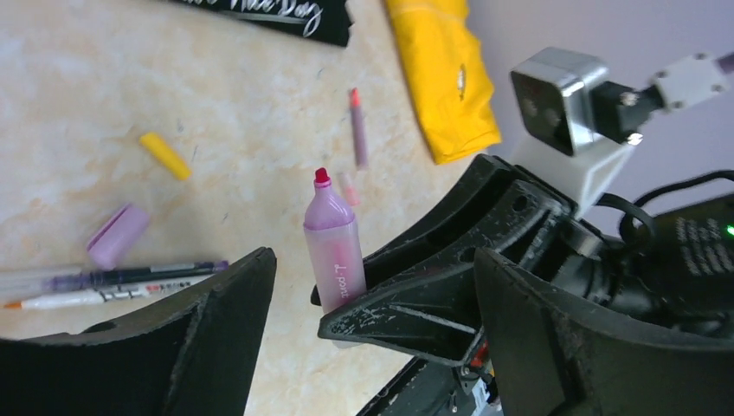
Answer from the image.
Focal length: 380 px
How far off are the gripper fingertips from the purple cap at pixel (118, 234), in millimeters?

185

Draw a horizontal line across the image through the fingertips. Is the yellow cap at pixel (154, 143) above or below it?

above

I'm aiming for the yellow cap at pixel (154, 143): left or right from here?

left

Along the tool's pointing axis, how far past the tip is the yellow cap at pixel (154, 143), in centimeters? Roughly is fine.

13

